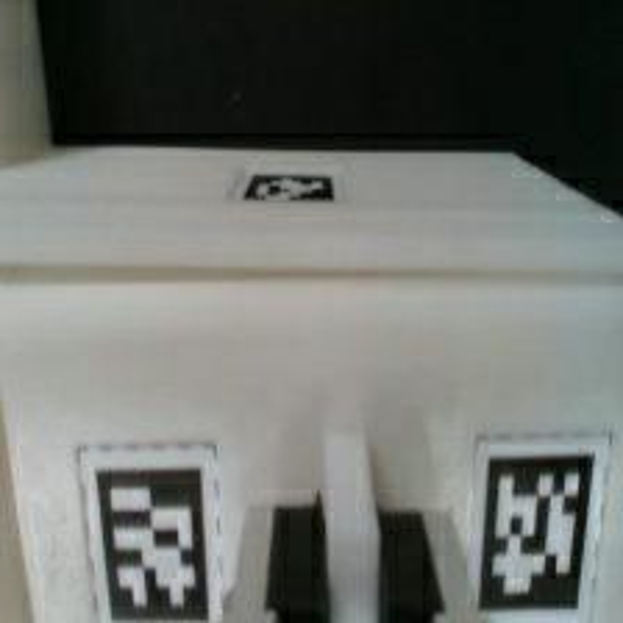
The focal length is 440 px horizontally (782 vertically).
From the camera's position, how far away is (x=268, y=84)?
0.127 metres

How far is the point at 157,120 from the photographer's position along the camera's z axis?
12.9 centimetres

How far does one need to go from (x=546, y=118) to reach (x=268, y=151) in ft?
0.264

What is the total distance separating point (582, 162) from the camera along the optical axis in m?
0.129

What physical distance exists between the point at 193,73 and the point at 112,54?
23 mm

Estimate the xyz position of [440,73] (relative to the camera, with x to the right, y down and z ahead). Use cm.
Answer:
(3.6, -3.7, 12.5)

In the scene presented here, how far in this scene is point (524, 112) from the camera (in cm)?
12.7

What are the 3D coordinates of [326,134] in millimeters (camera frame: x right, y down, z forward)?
(3, -28, 129)

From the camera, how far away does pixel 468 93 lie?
126mm

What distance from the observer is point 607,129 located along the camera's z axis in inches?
5.01

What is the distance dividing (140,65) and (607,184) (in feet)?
0.452

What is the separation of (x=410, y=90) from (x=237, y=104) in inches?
1.96

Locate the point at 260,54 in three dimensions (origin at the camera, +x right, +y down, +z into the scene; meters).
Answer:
(-0.016, -0.040, 0.125)

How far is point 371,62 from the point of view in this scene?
0.410 feet

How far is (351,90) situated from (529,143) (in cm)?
5.3

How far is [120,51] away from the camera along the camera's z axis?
0.126 metres

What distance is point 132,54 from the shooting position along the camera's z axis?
0.126 metres

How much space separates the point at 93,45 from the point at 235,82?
0.041 metres
